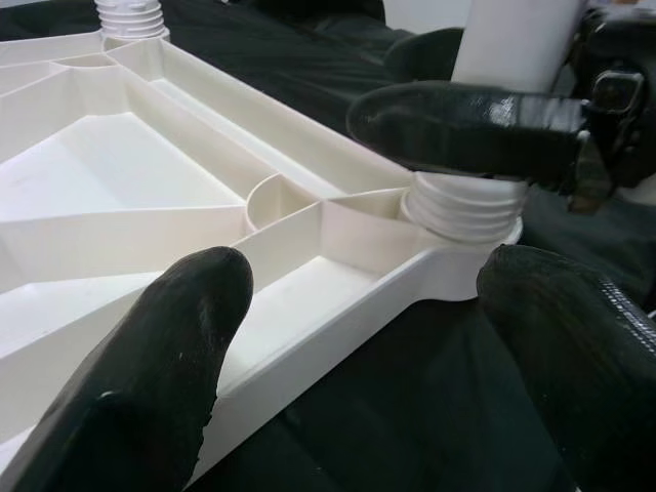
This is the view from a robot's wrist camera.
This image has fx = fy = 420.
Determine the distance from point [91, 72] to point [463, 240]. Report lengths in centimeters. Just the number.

23.3

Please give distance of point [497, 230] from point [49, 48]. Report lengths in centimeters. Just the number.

30.5

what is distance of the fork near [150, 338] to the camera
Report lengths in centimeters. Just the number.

Not visible

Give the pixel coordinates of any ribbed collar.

[461, 211]

